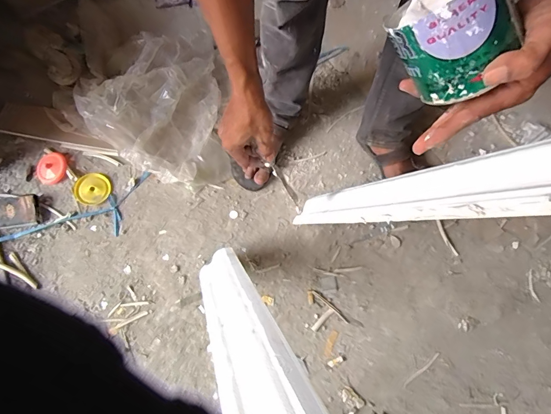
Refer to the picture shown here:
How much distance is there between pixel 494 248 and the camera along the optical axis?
86.0cm

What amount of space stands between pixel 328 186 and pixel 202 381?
52.8 cm

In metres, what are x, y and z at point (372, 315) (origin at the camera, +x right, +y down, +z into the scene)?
(0.214, 0.240, 0.797)

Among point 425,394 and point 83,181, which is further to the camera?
point 83,181

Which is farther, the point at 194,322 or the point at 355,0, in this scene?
the point at 355,0

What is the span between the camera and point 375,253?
2.746 ft

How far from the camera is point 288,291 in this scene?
2.667ft

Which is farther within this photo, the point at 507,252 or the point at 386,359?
the point at 507,252

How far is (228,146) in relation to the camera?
1.712 feet

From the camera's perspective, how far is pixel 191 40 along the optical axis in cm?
93.8

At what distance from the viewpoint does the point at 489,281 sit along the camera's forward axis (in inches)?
32.72

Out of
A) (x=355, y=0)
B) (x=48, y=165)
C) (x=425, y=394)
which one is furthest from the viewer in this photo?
(x=355, y=0)

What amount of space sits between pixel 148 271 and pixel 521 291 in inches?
33.63

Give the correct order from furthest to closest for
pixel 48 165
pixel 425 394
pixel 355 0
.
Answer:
pixel 355 0, pixel 48 165, pixel 425 394

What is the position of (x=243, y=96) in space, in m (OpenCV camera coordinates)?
(-0.044, -0.152, 0.479)

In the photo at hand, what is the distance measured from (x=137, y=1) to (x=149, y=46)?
1.074 feet

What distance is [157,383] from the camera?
73.3 centimetres

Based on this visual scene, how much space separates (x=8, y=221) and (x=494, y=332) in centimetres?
111.8

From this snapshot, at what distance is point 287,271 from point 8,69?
0.87 metres

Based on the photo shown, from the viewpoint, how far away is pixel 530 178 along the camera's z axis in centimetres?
29.2

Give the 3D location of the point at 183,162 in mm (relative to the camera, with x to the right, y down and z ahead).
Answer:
(-220, -108, 836)

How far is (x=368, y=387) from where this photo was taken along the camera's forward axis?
75.7 centimetres

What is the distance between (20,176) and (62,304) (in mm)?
340
